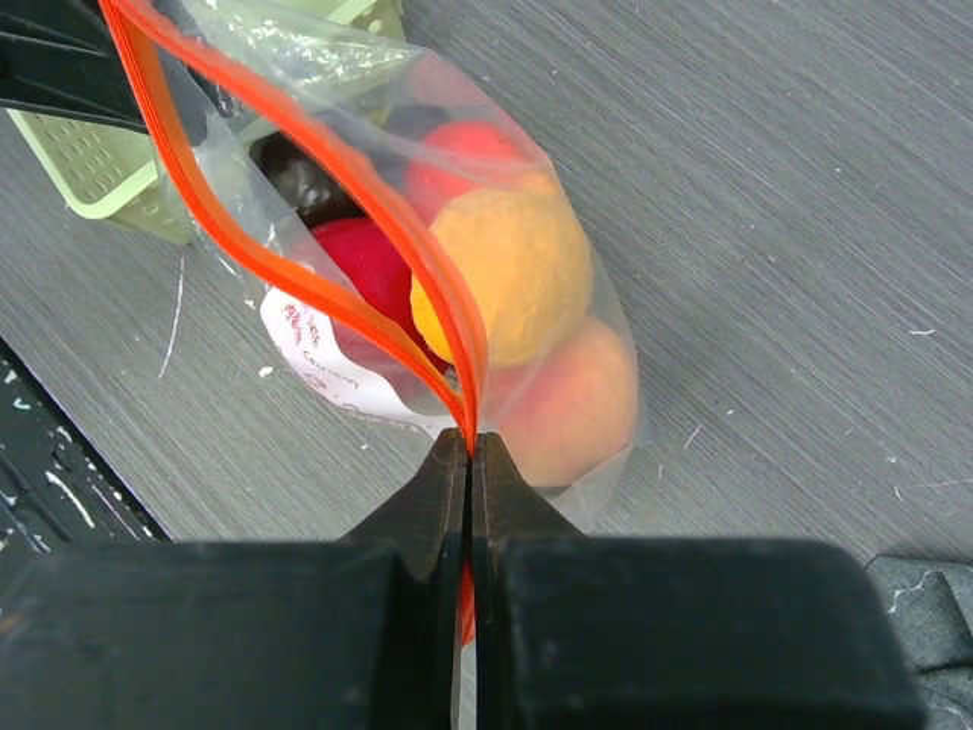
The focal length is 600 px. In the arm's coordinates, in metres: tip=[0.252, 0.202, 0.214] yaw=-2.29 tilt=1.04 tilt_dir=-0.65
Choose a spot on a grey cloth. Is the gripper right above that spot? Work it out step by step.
Grey cloth: pixel (928, 596)
Spot straight below the gripper: (514, 458)
Offset right in the image ≈ 0.214 m
Offset up in the image ≈ -0.071 m
Image right, in the arm's axes = (cos(yaw), sin(yaw)) = (cos(-2.29), sin(-2.29)) = (-0.659, -0.752)
Image up, in the arm's axes = (-sin(yaw), cos(yaw)) = (0.752, -0.659)
Move = offset right × image right + offset up × image up = 0.214 × (-0.659, -0.752) + (-0.071) × (0.752, -0.659) = (-0.194, -0.114) m
Target = tip + move = (0.252, 0.202) + (-0.194, -0.114) = (0.058, 0.088) m
Distance to move = √((-0.194)² + (-0.114)²) = 0.225 m
Lined up (within 0.02 m)? 0.225 ≥ 0.02, so no
